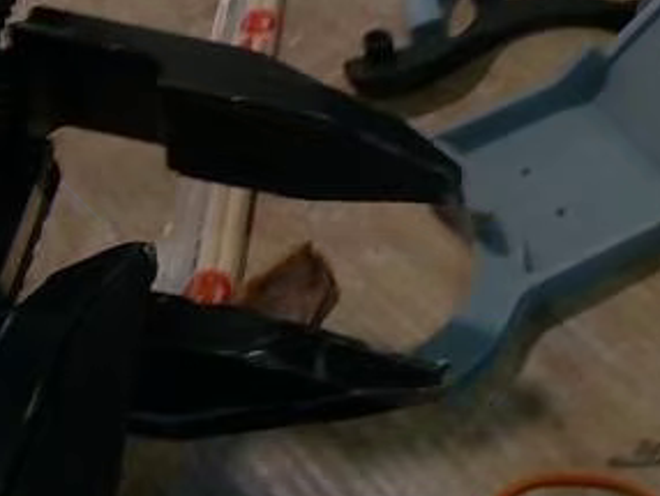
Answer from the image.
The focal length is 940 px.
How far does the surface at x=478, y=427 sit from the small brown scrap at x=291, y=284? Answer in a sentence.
The estimated distance from the surface at x=478, y=427 to the small brown scrap at x=291, y=284 is 2.0 inches.
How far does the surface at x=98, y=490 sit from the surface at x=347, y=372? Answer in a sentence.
The estimated distance from the surface at x=98, y=490 to the surface at x=347, y=372 is 2.1 inches.
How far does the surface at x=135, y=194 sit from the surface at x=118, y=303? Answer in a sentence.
The estimated distance from the surface at x=135, y=194 to the surface at x=118, y=303 is 5.7 inches.
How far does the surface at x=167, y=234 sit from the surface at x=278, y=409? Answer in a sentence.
The estimated distance from the surface at x=167, y=234 to the surface at x=278, y=409 is 4.0 inches.
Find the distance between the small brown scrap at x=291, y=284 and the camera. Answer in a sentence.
In camera coordinates, the small brown scrap at x=291, y=284 has a depth of 8.0 inches.
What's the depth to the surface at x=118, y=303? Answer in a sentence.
The range from the camera to the surface at x=118, y=303 is 3.9 inches.
